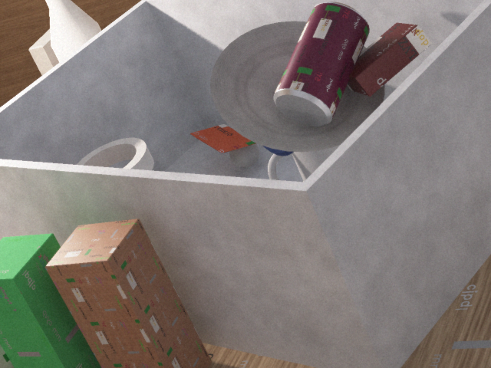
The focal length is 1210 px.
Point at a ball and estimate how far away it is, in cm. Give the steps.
Pixel: (245, 156)
Edges: (232, 161), (258, 153)
Size in the image = √((258 - 232)² + (161 - 153)²) = 27 px
True size ≈ 3.5 cm
Distance = focal length × true size / size in the image = 1210 × 3.5 / 27 = 156.9 cm
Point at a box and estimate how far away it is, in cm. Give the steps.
Pixel: (387, 57)
Edges: (349, 88), (420, 28)
Size in the image = √((420 - 349)² + (88 - 28)²) = 93 px
True size ≈ 10.2 cm
Distance = focal length × true size / size in the image = 1210 × 10.2 / 93 = 132.7 cm
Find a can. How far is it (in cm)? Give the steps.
Pixel: (321, 64)
Edges: (296, 121), (348, 6)
Size in the image = √((348 - 296)² + (121 - 6)²) = 126 px
True size ≈ 13.3 cm
Distance = focal length × true size / size in the image = 1210 × 13.3 / 126 = 127.7 cm
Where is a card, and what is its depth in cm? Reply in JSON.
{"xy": [222, 138], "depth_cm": 160.0}
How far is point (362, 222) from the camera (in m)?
1.09
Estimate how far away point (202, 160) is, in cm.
168.1
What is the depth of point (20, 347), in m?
1.23
